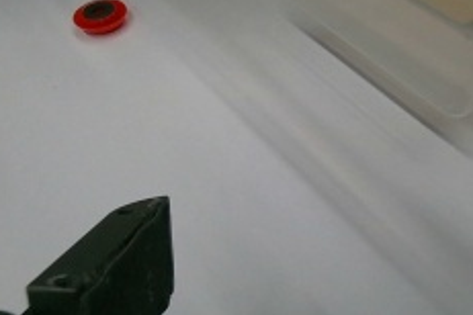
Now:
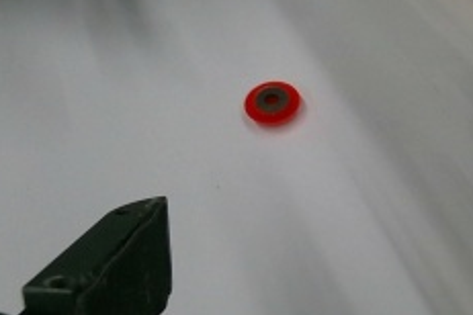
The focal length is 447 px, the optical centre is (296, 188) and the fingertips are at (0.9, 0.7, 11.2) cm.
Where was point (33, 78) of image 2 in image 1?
out of view
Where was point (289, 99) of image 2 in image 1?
[116, 10]
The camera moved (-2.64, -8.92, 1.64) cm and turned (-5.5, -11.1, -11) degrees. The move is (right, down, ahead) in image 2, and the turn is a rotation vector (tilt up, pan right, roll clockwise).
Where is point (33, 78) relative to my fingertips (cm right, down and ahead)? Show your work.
Match in image 1: out of view, so can't triangulate
Estimated depth ≈ 26.9 cm
Right of the camera ≈ -16.0 cm
Down from the camera ≈ -6.7 cm
Offset = (right, down, depth) - fingertips = (-16.0, -6.7, 26.9) - (0.9, 0.7, 11.2) = (-16.9, -7.4, 15.7) cm
If I closed now, would that point be between the fingertips? no
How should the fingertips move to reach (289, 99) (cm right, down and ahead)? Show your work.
Match in image 1: (116, 10)
Lens distortion: small
Without the rotation = (116, 10) rotated by (5.5, 11.1, 11) degrees = (244, -55)
Disparity in y = -55 - 99 = -154 px
Pixels from centre = -55 - 188 = -243 px
Depth = (focal length · move down - pixels from centre · move ahead) / disparity = (447 · (-8.92) - (-243) · 1.64) / (-154) = (-3987.24 - (-398.52)) / (-154) = -3588.72 / (-154) = 23.3 cm
Right of the camera = (x - centre x) · depth / focal length = (289 - 296) · 23.3 / 447 = -0.4 cm
Down from the camera = (y - centre y) · depth / focal length = (99 - 188) · 23.3 / 447 = -4.6 cm
Offset = (right, down, depth) - fingertips = (-0.4, -4.6, 23.3) - (0.9, 0.7, 11.2) = (-1.3, -5.3, 12.1) cm
If I closed now, would that point be between the fingertips? no
